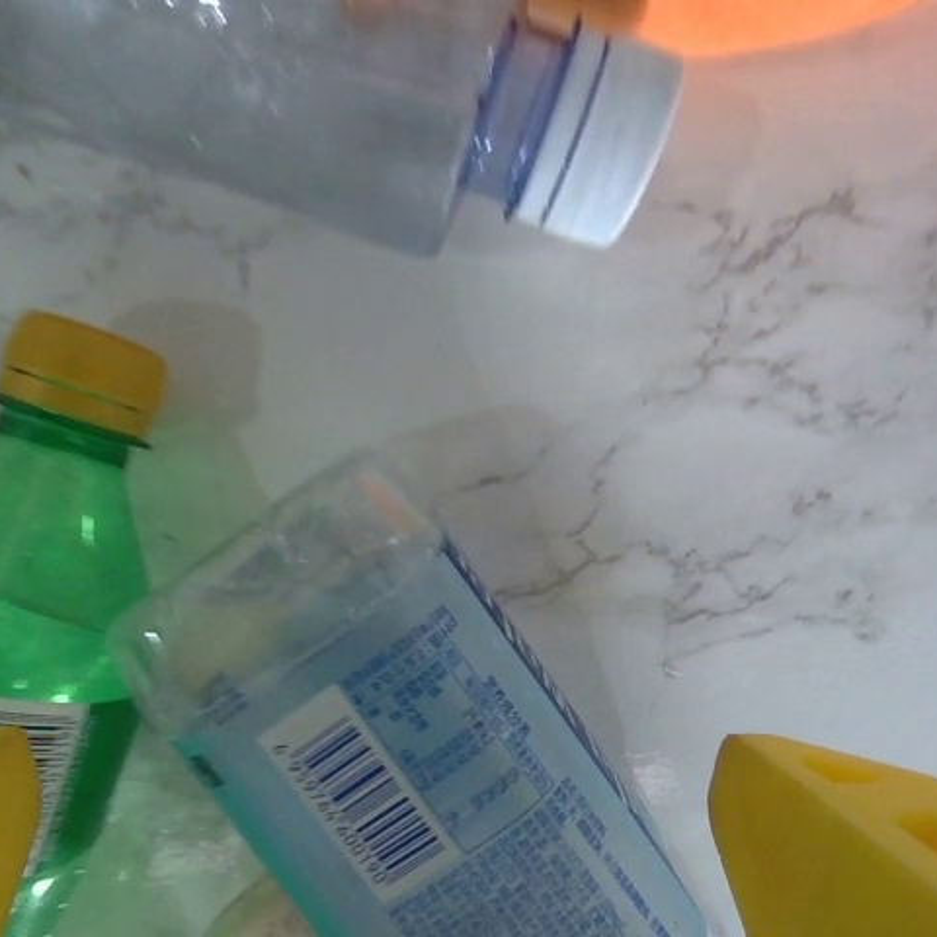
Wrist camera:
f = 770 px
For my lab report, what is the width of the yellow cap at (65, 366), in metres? 0.017 m.
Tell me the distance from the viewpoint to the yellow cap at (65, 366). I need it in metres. 0.140 m.
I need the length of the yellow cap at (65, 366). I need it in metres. 0.029 m.
